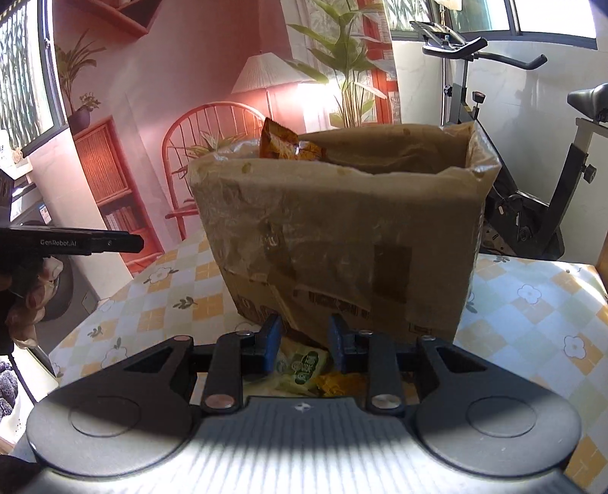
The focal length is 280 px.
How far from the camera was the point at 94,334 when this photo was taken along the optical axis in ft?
1.395

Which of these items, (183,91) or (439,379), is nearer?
(439,379)

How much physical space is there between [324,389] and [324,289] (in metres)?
0.108

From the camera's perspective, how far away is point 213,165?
0.882 feet

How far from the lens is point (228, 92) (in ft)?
2.692

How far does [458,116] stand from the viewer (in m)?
0.968

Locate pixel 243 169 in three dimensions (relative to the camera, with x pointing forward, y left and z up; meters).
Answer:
(0.233, 0.050, 0.069)

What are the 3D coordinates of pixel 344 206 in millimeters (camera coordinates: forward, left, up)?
(195, -29, 31)

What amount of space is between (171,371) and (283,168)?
0.172 metres

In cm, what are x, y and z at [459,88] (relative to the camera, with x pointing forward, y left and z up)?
(88.7, -64.2, 66.3)

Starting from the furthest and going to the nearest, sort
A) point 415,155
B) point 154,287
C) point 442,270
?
1. point 154,287
2. point 415,155
3. point 442,270

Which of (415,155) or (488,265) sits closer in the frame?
(415,155)

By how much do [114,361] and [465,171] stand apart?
0.511 m

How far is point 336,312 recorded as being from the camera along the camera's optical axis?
10.60 inches

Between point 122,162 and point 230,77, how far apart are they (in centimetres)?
48.1

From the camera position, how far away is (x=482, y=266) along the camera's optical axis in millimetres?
399

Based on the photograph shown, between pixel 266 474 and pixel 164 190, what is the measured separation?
1067 millimetres

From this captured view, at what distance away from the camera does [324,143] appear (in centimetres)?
39.6

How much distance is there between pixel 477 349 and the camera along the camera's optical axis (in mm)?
278

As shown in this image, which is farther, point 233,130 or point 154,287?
point 233,130

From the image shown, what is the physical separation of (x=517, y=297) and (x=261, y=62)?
3.124 ft

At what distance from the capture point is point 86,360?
366mm

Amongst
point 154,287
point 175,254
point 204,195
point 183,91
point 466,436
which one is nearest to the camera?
point 466,436
